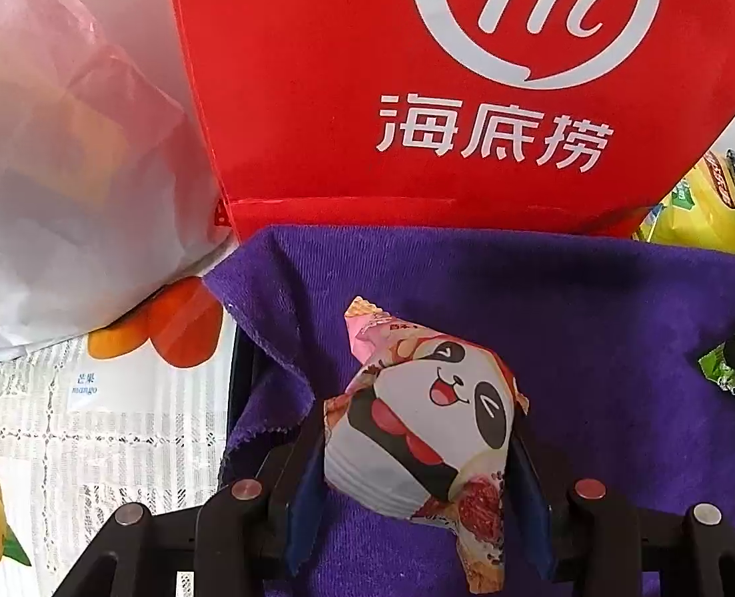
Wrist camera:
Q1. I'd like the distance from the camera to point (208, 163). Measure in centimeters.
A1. 19.7 centimeters.

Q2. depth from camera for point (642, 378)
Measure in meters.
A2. 0.179 meters.

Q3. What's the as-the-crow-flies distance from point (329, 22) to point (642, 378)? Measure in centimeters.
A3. 21.6 centimeters.

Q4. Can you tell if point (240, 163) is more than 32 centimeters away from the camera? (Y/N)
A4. N.

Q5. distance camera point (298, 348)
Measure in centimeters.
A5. 16.9 centimeters.

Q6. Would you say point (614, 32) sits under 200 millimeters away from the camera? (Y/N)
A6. Y.

